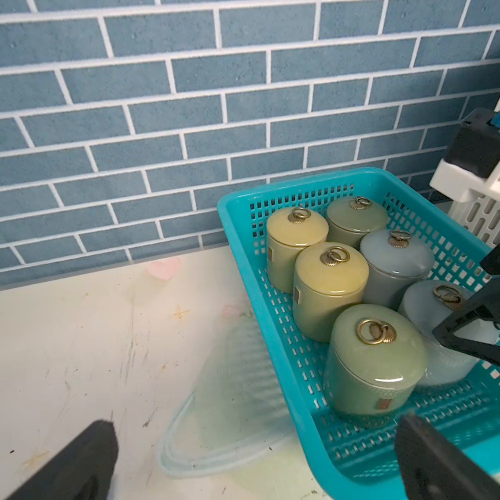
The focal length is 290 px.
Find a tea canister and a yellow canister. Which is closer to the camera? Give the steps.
Tea canister: pixel (331, 267), depth ≈ 31.8 cm
Yellow canister: pixel (298, 227), depth ≈ 37.2 cm
Compare the depths: 31.8 < 37.2
Answer: tea canister
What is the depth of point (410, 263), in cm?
32.3
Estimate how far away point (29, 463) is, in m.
0.282
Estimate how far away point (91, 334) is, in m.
0.387
